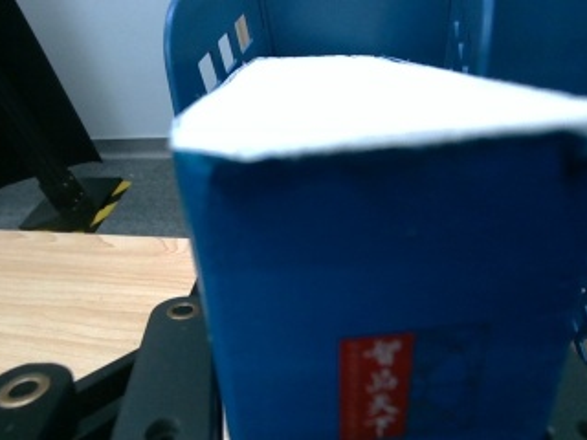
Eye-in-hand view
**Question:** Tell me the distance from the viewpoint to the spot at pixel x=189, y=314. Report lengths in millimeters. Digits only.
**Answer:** 82

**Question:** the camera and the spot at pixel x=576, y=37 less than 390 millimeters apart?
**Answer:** yep

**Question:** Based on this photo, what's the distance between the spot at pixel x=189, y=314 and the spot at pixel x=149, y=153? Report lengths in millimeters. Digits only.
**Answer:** 1724

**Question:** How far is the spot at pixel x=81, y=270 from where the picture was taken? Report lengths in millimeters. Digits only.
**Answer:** 428

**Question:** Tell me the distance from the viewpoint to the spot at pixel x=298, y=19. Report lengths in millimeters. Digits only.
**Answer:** 185

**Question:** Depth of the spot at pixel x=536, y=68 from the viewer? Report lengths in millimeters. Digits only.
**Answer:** 175

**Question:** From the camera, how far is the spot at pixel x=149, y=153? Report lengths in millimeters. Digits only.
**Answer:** 1673

